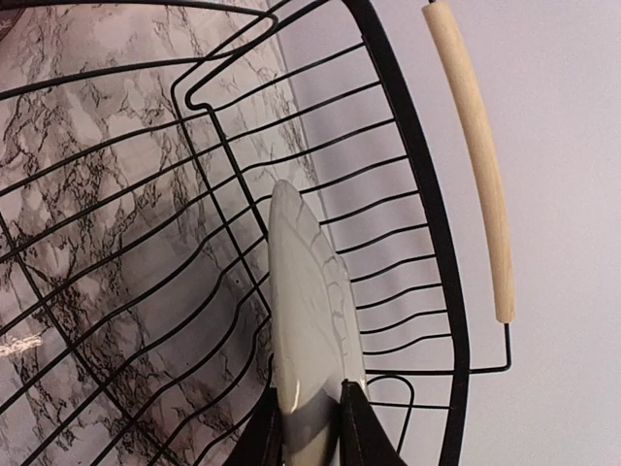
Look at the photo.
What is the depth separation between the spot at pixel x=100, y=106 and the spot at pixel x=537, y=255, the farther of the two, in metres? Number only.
0.144
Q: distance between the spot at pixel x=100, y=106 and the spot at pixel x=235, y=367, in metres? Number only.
0.213
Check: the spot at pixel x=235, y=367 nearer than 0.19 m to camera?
No
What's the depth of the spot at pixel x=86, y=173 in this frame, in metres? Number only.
0.172
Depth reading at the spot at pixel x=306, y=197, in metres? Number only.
0.386
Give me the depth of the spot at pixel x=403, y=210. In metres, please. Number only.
0.405
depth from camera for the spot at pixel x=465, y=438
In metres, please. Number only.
0.388
